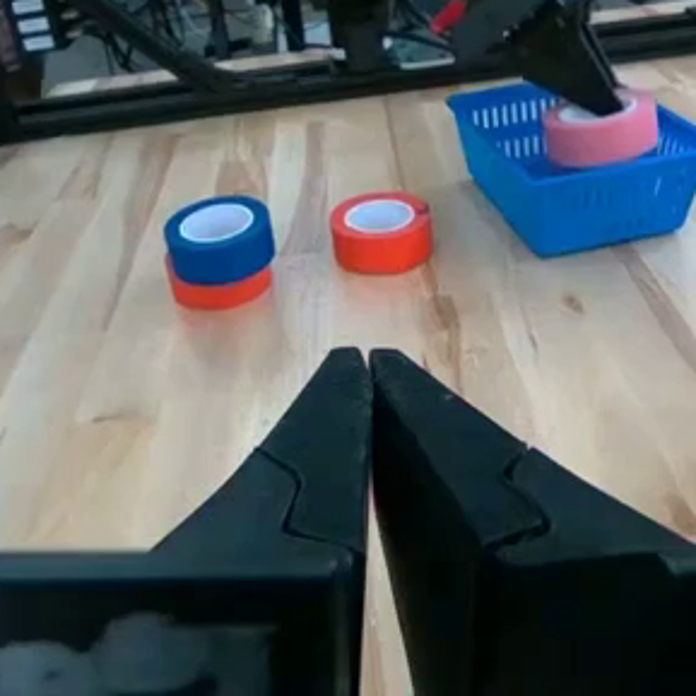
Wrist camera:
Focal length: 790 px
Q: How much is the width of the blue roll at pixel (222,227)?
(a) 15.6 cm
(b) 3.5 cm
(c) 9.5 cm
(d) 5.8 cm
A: (d)
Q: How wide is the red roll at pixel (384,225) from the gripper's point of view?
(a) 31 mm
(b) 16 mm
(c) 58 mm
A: (c)
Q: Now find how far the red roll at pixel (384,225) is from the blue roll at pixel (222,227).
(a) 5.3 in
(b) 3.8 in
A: (b)
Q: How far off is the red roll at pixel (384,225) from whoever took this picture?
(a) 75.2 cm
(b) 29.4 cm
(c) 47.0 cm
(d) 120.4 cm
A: (c)
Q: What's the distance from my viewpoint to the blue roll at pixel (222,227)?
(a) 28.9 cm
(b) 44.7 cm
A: (b)
